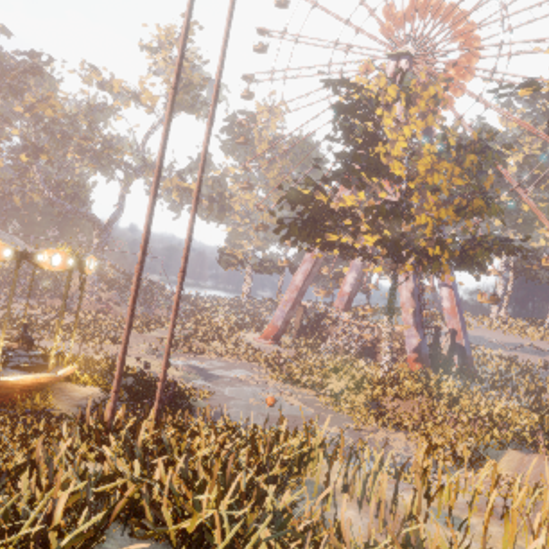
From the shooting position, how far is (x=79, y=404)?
1815 cm

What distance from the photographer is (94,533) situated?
23.9ft

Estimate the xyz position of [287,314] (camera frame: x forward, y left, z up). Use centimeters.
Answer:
(5131, -137, -337)

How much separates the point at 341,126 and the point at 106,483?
29132 millimetres

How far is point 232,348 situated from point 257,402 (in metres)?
15.0

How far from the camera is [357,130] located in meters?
33.6

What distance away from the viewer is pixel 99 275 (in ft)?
213

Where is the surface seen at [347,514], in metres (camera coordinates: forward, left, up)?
(10.82, -1.37, -4.34)

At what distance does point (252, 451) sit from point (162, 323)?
38077 mm

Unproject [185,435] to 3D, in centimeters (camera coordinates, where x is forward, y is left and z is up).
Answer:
(1181, 172, -314)

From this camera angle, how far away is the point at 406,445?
24086 mm

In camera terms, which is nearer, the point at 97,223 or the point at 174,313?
the point at 174,313

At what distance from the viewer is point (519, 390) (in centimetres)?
4179

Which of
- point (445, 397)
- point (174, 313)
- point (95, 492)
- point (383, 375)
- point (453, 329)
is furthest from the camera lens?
point (453, 329)

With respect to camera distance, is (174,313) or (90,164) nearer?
(174,313)

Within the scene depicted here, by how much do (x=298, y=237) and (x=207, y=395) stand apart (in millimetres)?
10919

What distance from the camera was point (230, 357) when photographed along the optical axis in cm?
4174

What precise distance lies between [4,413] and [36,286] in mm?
45914

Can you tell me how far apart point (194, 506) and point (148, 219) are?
6335 millimetres

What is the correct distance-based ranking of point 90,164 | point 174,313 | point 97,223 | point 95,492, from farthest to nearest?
point 97,223, point 90,164, point 174,313, point 95,492

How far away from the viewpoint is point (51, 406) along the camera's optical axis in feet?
57.3

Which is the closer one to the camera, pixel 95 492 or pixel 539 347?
pixel 95 492

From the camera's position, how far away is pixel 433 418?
2727 centimetres
